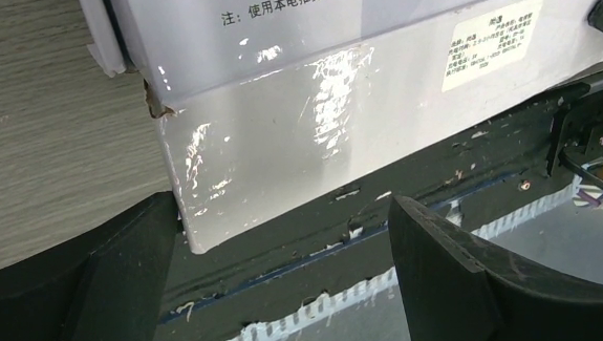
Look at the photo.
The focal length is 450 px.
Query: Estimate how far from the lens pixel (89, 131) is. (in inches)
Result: 8in
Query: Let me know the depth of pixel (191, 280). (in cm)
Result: 29cm
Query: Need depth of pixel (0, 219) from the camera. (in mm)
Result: 213mm
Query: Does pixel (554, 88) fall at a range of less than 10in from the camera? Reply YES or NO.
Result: NO
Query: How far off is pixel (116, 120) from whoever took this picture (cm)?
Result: 22cm
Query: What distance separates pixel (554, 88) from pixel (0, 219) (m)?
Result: 0.41m
